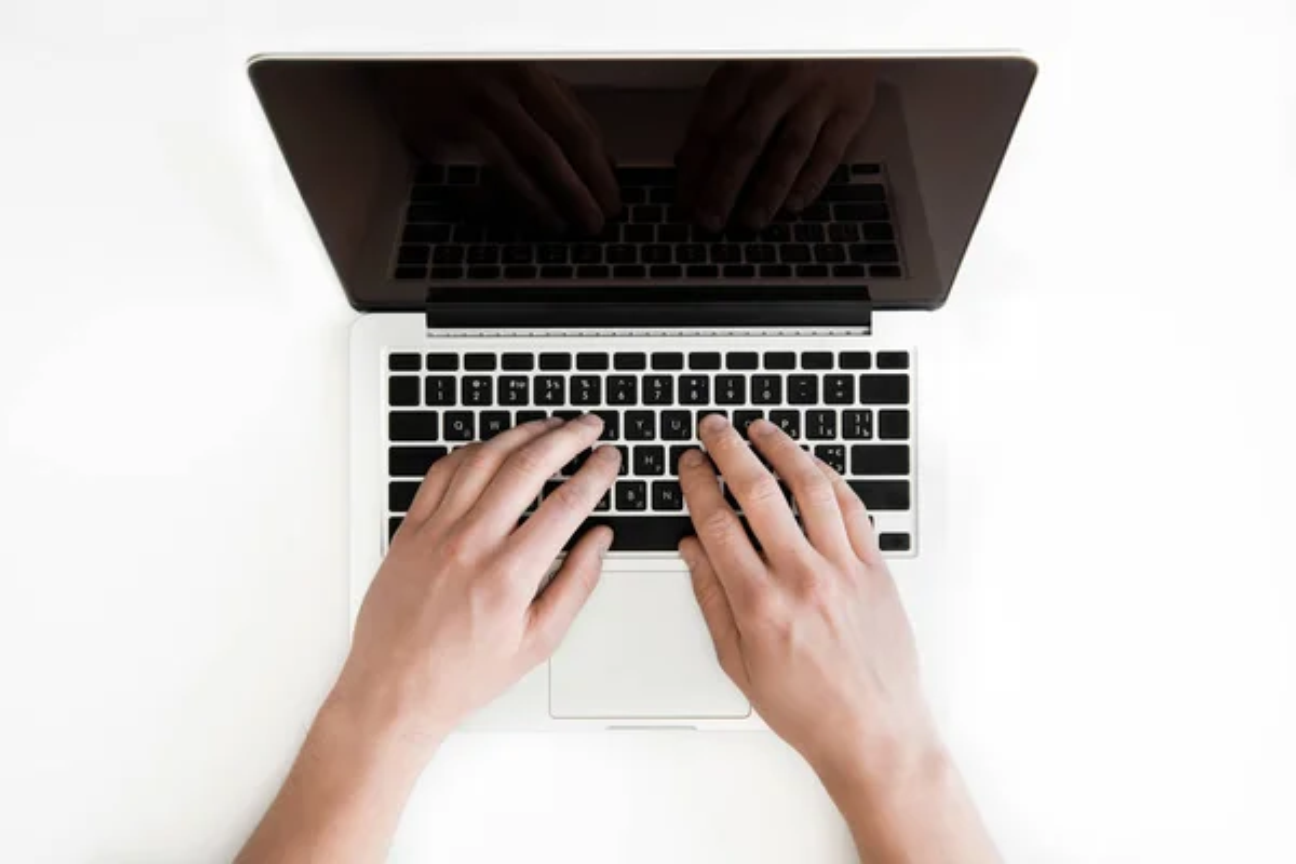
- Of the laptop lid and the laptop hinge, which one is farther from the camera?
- the laptop hinge
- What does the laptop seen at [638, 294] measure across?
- approx. 31.3 cm
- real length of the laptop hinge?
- approx. 22.8 cm
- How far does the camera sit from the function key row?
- approx. 68.3 cm
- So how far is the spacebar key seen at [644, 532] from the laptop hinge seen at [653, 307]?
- approx. 11.7 cm
